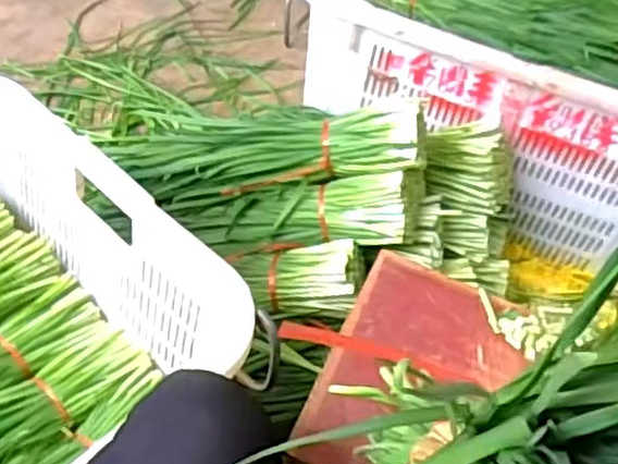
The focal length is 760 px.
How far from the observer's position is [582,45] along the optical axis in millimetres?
1051

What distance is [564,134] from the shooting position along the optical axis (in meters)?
0.985

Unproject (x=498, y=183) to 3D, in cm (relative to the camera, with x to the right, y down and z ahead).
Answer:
(24.6, -6.3, 100.2)

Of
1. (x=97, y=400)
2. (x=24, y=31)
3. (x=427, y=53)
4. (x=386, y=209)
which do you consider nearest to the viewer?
(x=97, y=400)

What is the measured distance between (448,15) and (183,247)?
0.627 meters

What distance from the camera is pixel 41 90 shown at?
122.9cm

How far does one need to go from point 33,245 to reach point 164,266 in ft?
0.700

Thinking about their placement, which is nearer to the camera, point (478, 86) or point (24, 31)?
point (478, 86)

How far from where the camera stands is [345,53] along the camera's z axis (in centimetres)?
103.9

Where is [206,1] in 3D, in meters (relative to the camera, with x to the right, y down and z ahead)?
(-0.200, -0.448, 1.454)

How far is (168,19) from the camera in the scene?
1.403m

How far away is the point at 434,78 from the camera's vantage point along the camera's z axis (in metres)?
1.002

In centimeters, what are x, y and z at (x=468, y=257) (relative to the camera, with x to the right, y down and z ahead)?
(20.6, 3.3, 100.1)

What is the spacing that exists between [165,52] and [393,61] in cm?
51.4

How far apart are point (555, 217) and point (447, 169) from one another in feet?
0.707

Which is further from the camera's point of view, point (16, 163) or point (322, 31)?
point (322, 31)

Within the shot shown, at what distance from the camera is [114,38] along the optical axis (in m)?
1.347

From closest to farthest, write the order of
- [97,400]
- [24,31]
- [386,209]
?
[97,400] → [386,209] → [24,31]

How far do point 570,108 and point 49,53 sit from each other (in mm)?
866

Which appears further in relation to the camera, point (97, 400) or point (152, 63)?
point (152, 63)

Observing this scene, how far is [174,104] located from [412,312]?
0.693 m

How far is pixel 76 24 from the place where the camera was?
1.359 metres

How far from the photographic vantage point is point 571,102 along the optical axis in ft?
3.072
